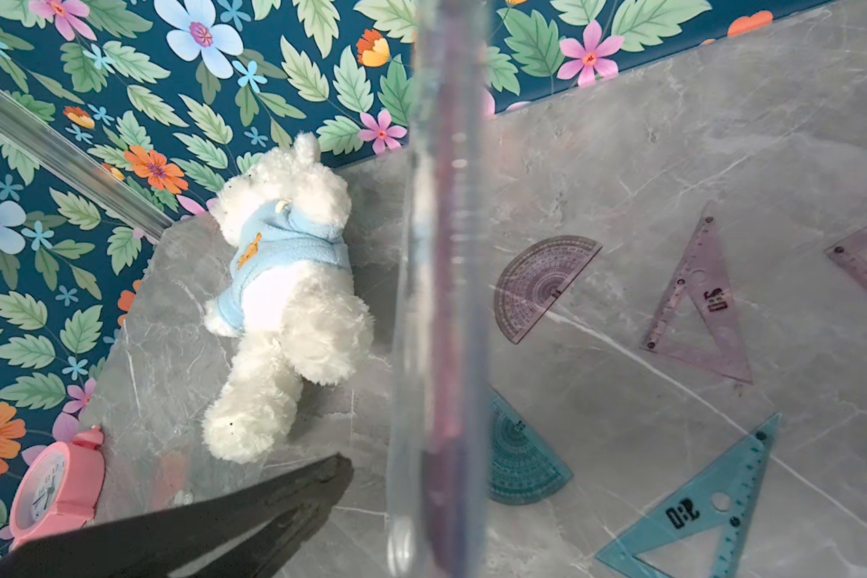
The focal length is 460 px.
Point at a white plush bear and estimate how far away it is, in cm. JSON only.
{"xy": [295, 313], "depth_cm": 32.1}
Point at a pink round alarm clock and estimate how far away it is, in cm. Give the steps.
Position in the image: (55, 502)
Edges: (13, 499), (104, 473)
Apparent size = sqrt((104 - 13)^2 + (499 - 473)^2) = 95 px
Physical size ≈ 11.4 cm
Distance = focal length * physical size / apparent size = 460 * 11.4 / 95 = 55.2 cm
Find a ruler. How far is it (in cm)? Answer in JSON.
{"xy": [685, 513], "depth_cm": 26.5}
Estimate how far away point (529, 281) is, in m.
0.38
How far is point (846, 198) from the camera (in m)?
0.29
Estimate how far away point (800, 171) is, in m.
0.31
